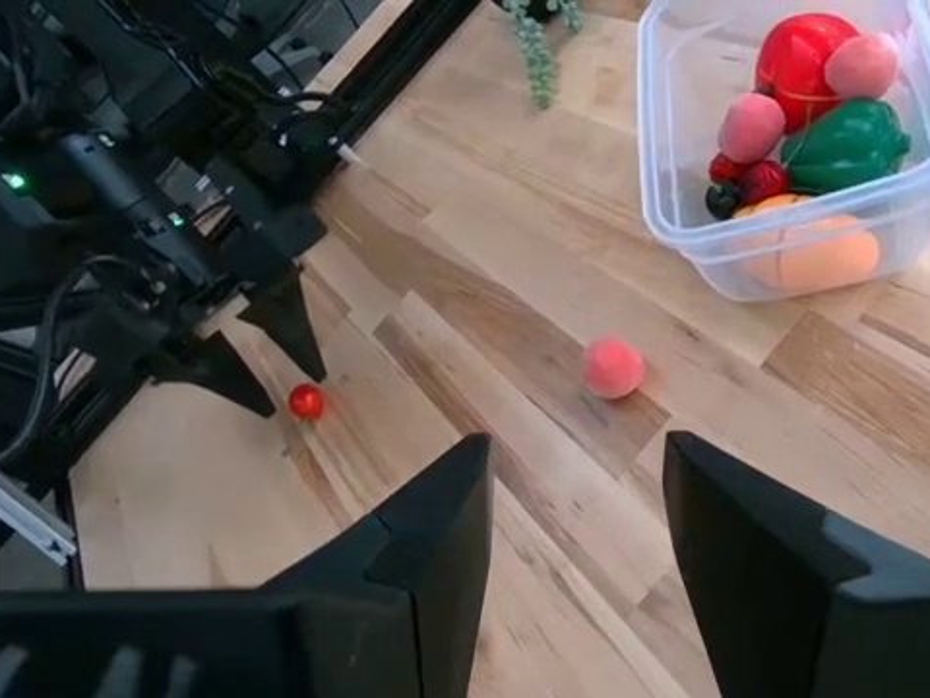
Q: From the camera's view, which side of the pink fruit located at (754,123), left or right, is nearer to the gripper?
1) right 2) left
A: 2
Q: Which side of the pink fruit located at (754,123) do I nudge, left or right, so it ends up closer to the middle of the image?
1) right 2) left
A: 1
